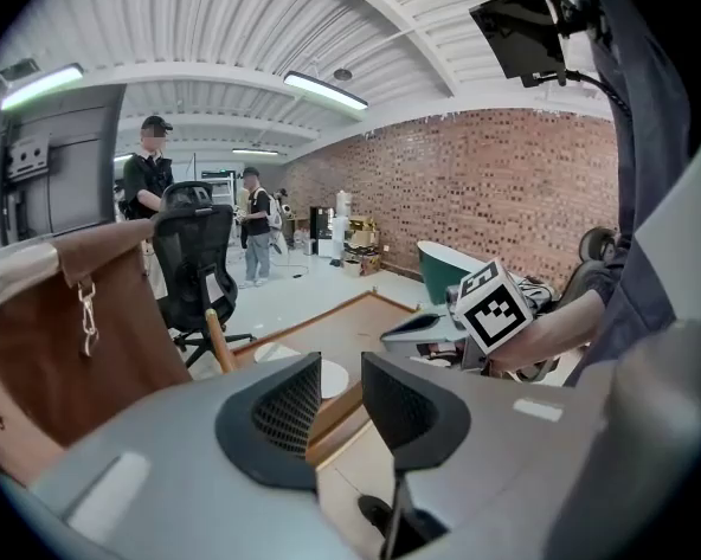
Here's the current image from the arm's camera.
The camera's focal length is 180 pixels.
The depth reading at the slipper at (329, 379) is 0.42 m.
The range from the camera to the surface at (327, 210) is 3.57 m.
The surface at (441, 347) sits 0.21 m from the camera.
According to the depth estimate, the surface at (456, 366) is 0.22 m from the camera.
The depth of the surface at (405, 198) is 2.54 m.
